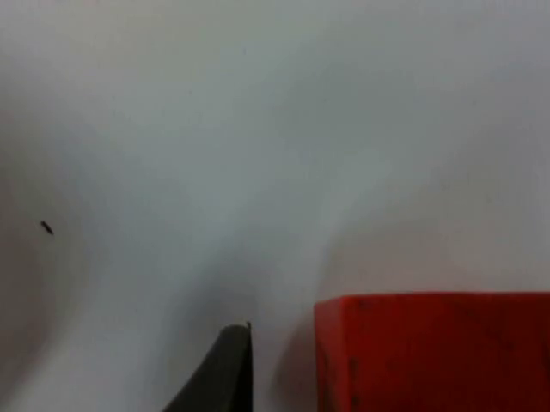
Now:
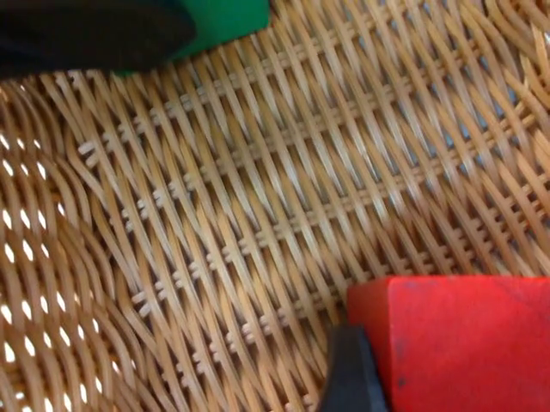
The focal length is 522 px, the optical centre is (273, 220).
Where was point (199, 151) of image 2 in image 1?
out of view
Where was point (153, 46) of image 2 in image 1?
out of view
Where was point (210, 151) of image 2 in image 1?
out of view
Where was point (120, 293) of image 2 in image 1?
out of view
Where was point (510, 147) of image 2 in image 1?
out of view
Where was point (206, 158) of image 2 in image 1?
out of view
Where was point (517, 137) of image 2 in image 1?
out of view
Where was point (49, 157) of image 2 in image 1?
out of view
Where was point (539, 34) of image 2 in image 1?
out of view
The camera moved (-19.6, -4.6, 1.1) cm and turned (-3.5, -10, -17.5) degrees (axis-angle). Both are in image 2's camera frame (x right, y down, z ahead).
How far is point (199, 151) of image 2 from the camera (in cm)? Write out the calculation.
Same point in image 1: out of view, so can't triangulate
Estimated depth ~ 15.9 cm
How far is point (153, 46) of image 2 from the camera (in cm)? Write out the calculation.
Same point in image 1: out of view, so can't triangulate
Estimated depth ~ 13.5 cm
